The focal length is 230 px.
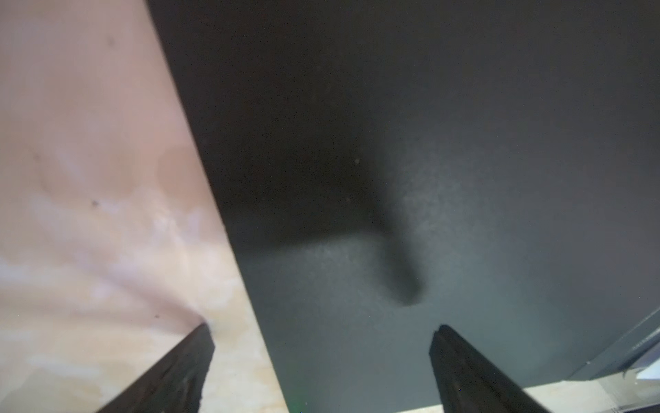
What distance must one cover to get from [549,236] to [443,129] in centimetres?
7.3

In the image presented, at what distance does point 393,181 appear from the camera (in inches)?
2.69

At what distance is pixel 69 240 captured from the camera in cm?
6.5

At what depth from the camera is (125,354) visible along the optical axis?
99 millimetres

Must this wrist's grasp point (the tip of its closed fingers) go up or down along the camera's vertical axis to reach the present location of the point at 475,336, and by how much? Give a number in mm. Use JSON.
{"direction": "down", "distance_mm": 21}

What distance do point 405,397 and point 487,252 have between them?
0.483 feet

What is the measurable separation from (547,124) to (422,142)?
36 mm

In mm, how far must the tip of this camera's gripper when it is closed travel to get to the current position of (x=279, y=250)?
43

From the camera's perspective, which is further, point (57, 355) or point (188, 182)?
point (57, 355)

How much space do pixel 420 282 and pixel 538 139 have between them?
0.06m

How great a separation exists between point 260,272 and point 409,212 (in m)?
0.06

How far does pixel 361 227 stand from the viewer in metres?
0.08

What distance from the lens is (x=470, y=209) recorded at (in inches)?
3.12

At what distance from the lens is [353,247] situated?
81mm

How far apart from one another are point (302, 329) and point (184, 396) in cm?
4.7

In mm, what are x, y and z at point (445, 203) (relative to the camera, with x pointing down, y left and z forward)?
(-1, -41, 76)

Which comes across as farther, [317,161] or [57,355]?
[57,355]

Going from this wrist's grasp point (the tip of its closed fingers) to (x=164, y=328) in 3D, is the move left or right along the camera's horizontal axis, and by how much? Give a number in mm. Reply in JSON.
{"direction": "left", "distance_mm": 62}

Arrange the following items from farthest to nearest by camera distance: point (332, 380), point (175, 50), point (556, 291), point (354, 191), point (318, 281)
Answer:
point (332, 380), point (556, 291), point (318, 281), point (354, 191), point (175, 50)

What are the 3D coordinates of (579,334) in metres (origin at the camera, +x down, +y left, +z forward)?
(0.080, -0.172, 0.155)

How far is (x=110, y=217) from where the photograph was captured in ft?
0.21

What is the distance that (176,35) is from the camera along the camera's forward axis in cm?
4.4

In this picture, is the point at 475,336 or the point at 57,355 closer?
the point at 57,355

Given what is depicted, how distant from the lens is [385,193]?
2.76 inches

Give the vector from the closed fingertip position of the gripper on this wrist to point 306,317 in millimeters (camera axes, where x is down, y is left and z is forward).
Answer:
(-5, 6, 7)

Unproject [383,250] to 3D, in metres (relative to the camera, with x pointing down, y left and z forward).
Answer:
(0.015, -0.022, 0.084)

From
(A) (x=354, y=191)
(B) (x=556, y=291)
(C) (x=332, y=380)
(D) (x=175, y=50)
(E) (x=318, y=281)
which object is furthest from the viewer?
(C) (x=332, y=380)
